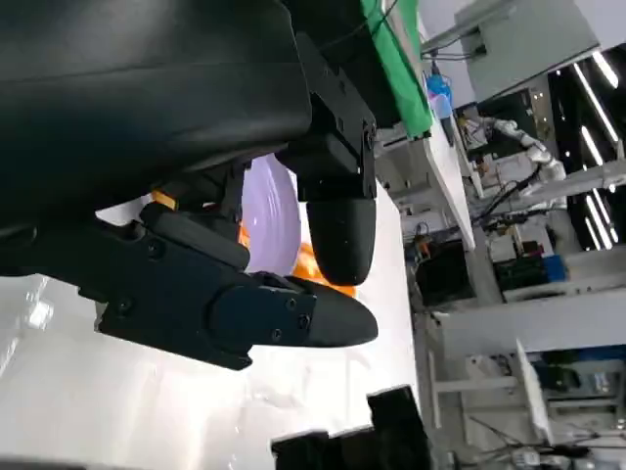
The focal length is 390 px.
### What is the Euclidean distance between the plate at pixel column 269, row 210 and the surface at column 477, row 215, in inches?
~94.8in

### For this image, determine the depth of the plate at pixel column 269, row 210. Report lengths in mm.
The camera is 420mm from the plate at pixel column 269, row 210.

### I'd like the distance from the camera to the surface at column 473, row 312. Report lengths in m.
About 3.226m.

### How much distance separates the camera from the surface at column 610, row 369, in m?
Close to 3.798m.

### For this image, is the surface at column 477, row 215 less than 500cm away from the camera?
yes

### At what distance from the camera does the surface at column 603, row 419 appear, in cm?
Its depth is about 377.0cm.

